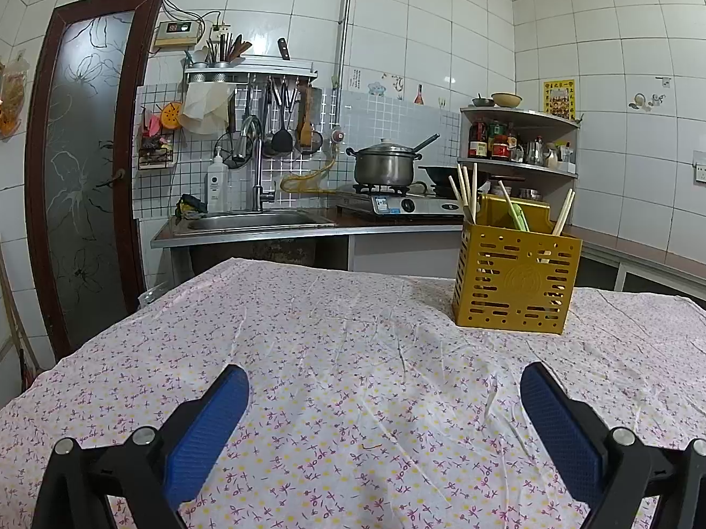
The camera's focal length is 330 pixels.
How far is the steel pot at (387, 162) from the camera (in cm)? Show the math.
True span ≈ 17.7 cm
Opposite edges: (392, 142), (397, 186)
Apparent span = sqrt((397 - 392)^2 + (186 - 142)^2) = 44 px
Depth = focal length * true span / apparent span = 330 * 17.7 / 44 = 132.8 cm
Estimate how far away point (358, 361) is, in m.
0.314
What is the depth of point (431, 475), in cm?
18.4
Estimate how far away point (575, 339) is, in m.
0.380
